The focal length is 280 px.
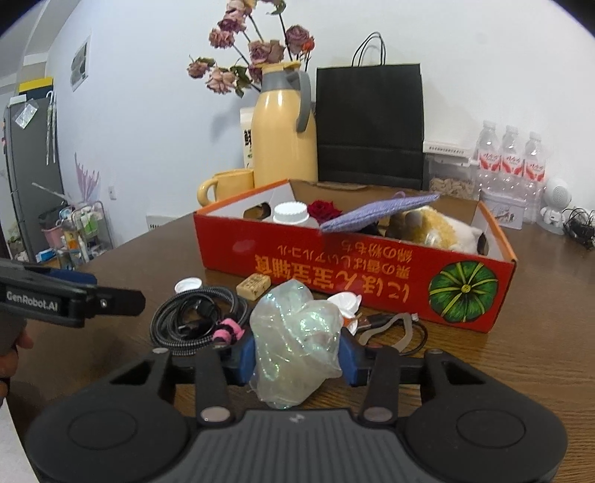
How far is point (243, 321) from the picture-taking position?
0.706 feet

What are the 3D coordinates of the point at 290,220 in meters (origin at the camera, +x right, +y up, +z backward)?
(-0.008, 0.052, -0.301)

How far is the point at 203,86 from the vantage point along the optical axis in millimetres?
800

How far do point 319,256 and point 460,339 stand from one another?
0.145 meters

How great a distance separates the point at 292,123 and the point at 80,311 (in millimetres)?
493

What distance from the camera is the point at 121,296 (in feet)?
0.511

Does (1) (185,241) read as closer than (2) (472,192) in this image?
Yes

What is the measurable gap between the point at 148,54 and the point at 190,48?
0.305m

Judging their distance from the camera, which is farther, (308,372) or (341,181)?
(341,181)

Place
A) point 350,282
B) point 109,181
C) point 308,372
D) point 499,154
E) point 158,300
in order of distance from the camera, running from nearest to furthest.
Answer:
point 308,372 < point 350,282 < point 158,300 < point 499,154 < point 109,181

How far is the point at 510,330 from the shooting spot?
19.7 centimetres

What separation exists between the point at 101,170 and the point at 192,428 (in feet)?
6.128

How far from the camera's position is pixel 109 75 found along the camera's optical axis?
0.971 meters

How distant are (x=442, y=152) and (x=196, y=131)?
2.784 feet

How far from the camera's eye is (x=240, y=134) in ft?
2.713

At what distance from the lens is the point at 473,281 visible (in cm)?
18.6

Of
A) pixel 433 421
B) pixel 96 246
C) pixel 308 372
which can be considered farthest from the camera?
pixel 96 246

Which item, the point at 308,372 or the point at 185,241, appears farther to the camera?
the point at 185,241

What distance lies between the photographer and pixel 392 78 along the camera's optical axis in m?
0.468

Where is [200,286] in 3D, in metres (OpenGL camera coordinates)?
(-0.102, -0.019, -0.278)

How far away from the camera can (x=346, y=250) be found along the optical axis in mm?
228

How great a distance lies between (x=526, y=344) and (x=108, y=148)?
1821 millimetres

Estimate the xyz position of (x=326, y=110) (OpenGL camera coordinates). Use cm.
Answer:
(6.8, 37.3, -57.6)
